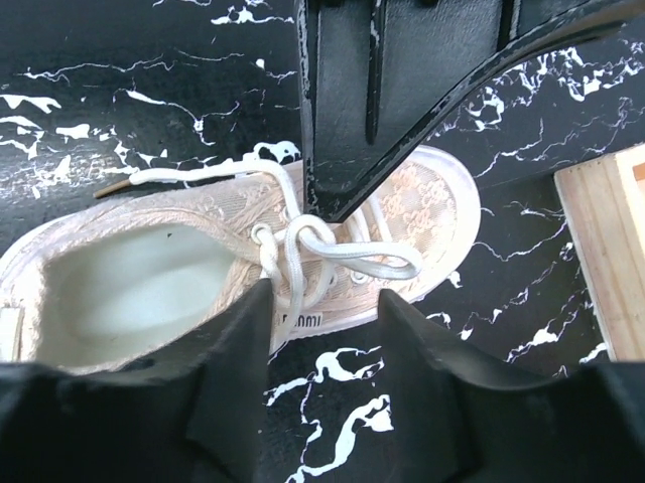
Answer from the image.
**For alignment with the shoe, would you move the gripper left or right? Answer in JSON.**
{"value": "left"}

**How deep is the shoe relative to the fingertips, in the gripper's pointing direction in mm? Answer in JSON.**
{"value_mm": 11}

